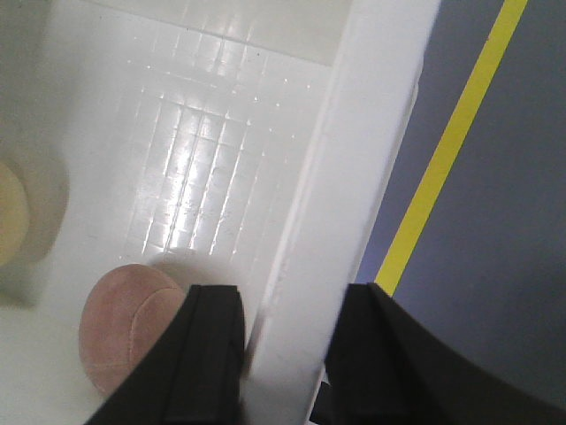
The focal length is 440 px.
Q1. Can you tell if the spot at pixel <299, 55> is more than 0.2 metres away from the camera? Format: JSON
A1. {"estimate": true}

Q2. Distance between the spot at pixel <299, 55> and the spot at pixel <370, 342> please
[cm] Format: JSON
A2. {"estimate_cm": 25}

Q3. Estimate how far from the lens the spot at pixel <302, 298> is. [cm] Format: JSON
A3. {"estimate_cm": 10}

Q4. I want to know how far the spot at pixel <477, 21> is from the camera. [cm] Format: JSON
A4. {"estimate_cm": 111}

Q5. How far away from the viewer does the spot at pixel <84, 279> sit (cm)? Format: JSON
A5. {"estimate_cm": 35}

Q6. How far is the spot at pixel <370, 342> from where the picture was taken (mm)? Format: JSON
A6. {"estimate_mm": 91}

